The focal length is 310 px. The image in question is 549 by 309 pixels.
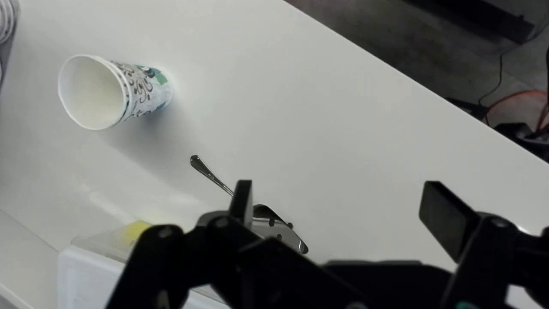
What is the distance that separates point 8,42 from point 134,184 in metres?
0.313

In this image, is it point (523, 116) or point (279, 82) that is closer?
point (279, 82)

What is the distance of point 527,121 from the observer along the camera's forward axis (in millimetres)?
1146

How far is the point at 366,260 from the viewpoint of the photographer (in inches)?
18.09

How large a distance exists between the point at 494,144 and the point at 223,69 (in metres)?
0.361

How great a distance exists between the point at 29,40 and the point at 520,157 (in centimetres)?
73.5

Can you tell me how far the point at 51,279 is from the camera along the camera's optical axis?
571 mm

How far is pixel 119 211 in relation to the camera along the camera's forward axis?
555 millimetres

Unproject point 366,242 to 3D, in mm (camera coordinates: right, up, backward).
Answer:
(129, -124, -452)

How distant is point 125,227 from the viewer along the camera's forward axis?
1.763 feet

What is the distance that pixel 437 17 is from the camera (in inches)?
44.81

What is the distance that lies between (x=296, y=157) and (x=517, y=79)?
110.4 cm

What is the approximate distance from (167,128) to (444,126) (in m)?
0.390

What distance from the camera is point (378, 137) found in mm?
414

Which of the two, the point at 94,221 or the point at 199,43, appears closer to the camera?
the point at 199,43

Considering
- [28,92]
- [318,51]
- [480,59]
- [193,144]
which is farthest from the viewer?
[480,59]

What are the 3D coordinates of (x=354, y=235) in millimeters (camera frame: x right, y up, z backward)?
(111, -115, -455)

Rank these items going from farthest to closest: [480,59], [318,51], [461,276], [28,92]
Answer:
[480,59]
[28,92]
[318,51]
[461,276]

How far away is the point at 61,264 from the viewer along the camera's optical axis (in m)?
0.440

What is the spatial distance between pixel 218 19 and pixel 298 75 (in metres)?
0.134

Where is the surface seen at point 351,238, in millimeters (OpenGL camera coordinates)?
(108, -120, -457)

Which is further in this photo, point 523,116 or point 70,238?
point 523,116

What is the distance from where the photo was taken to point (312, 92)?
42.1 centimetres
